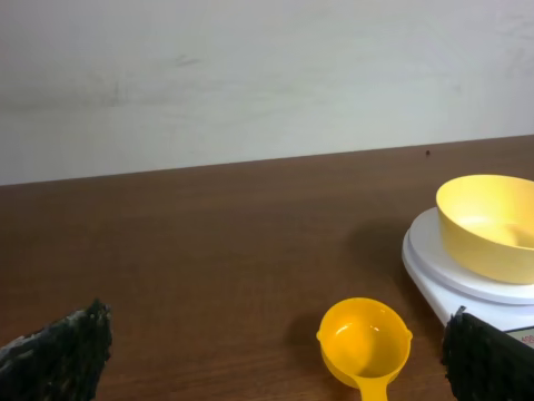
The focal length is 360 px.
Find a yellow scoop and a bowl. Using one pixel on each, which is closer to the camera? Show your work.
Yellow scoop: at (363, 334), depth ≈ 28.0 cm
Bowl: at (518, 227), depth ≈ 34.9 cm
Comparison: 28.0 < 34.9
Closer to the camera: yellow scoop
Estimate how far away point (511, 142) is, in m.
0.660
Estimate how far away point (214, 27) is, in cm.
52.3
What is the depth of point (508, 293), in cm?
28.5
